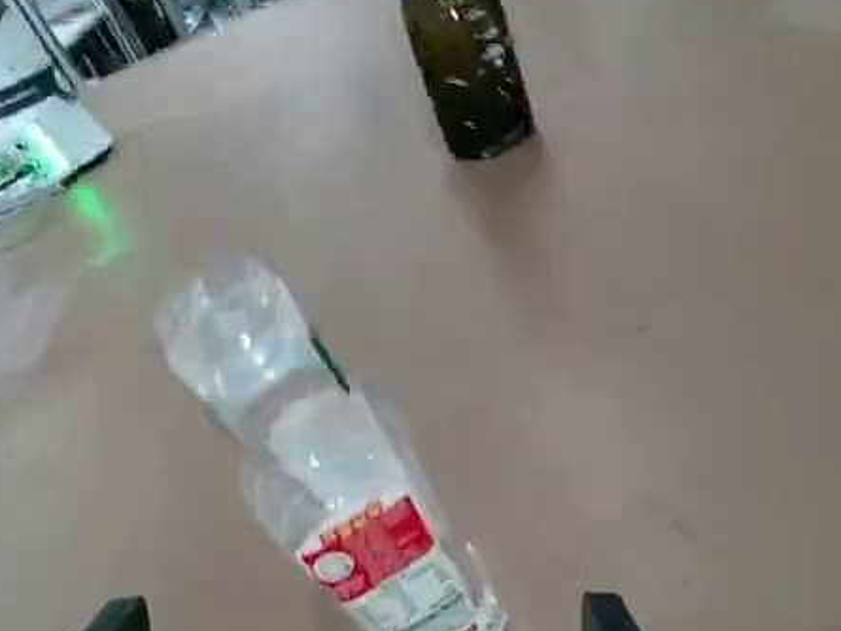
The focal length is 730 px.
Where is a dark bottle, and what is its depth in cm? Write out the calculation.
Pixel: (454, 12)
Opposite edges: (406, 30), (499, 5)
Size in the image = √((499 - 406)² + (30 - 5)²) = 96 px
Physical size ≈ 8.1 cm
Depth = focal length × physical size / size in the image = 730 × 8.1 / 96 = 61.6 cm
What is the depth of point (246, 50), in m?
1.394
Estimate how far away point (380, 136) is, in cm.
80.3
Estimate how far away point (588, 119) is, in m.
0.658
